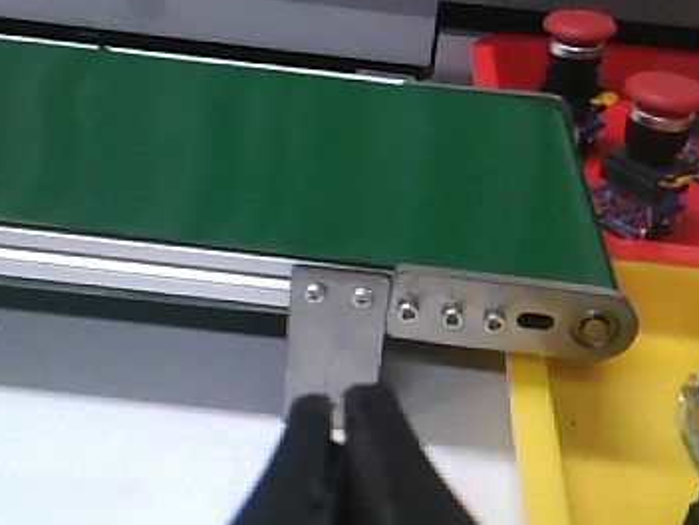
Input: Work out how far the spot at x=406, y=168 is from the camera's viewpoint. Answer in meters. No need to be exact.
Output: I'd say 0.38 m.
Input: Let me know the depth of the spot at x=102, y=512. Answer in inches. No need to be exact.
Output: Approximately 13 in.
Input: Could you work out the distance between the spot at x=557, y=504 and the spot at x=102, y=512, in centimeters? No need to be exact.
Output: My estimate is 14 cm.
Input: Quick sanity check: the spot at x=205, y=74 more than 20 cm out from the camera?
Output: Yes.
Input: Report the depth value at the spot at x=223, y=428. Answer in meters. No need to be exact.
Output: Approximately 0.35 m.
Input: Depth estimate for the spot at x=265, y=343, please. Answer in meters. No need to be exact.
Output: Close to 0.39 m.
